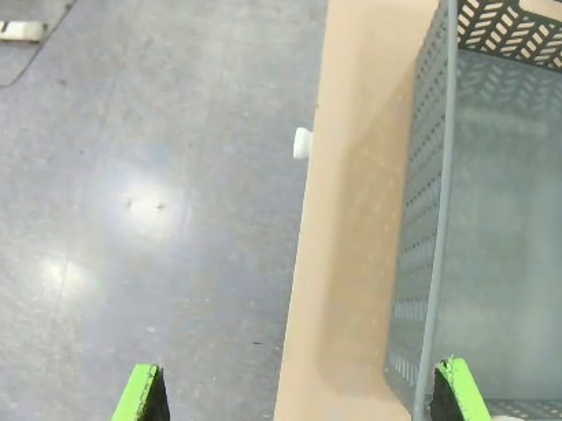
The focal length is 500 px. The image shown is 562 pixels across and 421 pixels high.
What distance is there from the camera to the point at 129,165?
126.7cm

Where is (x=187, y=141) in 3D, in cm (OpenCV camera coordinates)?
(-24.4, -17.8, 127.4)

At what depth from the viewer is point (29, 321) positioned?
3.951 feet

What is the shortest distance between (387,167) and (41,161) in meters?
1.176

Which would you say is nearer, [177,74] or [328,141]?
[328,141]

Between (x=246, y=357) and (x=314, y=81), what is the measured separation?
2.407 feet

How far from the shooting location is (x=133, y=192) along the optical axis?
1.254 metres

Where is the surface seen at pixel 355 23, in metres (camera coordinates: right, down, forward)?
(0.062, -0.155, 0.392)

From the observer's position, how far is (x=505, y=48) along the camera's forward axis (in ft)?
1.214

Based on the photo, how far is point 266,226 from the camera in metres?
1.237

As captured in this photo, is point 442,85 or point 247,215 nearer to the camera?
point 442,85

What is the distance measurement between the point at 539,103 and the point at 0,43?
60.48 inches

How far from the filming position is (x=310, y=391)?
0.346 m

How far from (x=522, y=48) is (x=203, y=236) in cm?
97.5

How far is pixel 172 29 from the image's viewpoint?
1.333 meters

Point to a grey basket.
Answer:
(555,211)

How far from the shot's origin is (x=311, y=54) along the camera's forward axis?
1.314 m
